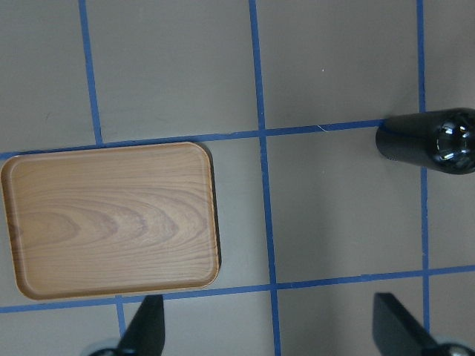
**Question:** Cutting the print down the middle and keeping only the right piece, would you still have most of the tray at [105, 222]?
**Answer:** No

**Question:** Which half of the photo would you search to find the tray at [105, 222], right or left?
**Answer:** Left

